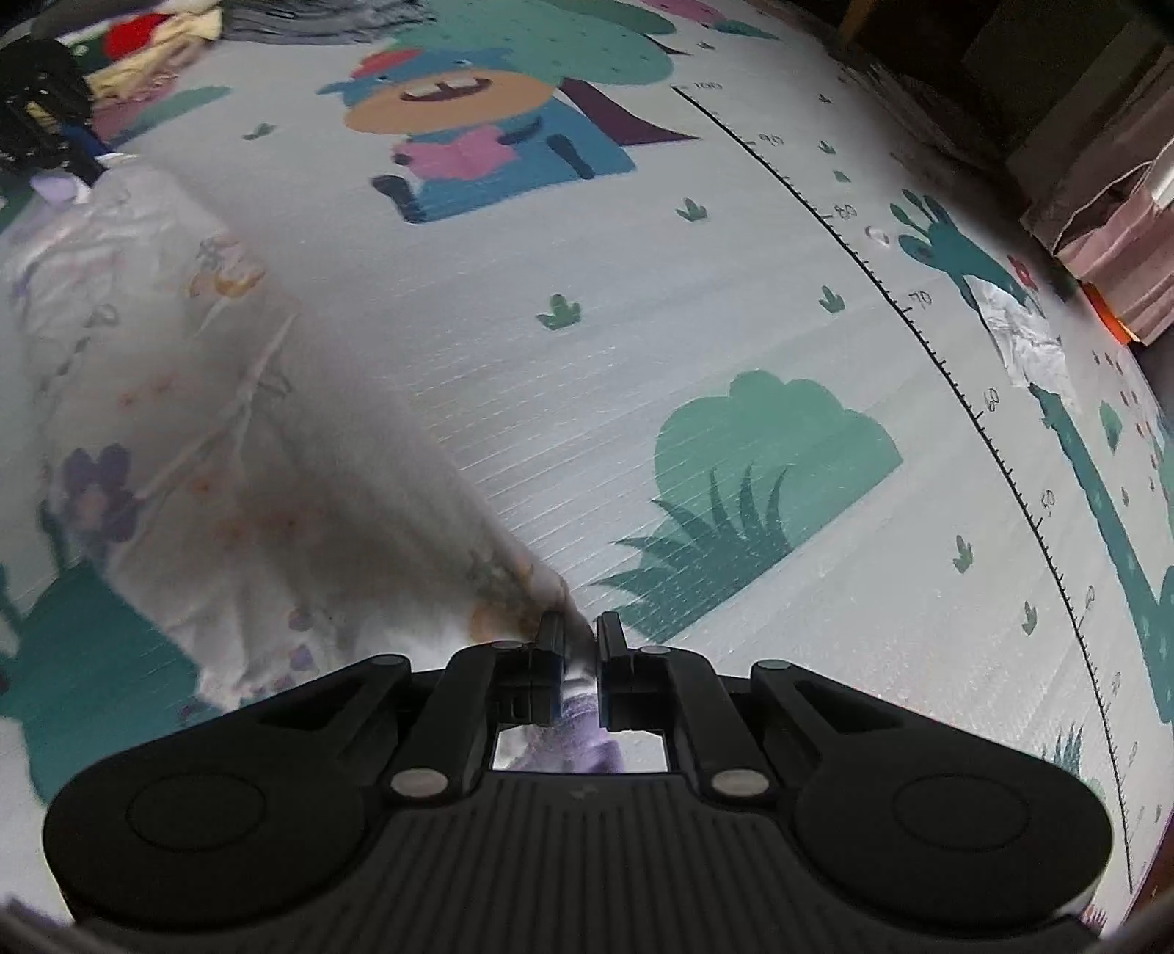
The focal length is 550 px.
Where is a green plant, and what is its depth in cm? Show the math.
Pixel: (698, 568)
Opposite edges: (677, 505), (736, 591)
Apparent span = sqrt((736 - 677)^2 + (591 - 505)^2) = 104 px
Physical span: about 4.9 cm
Depth = focal length * physical span / apparent span = 550 * 4.9 / 104 = 25.9 cm
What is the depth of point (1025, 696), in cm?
25.8
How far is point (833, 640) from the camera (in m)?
0.24
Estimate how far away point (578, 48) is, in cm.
40.9
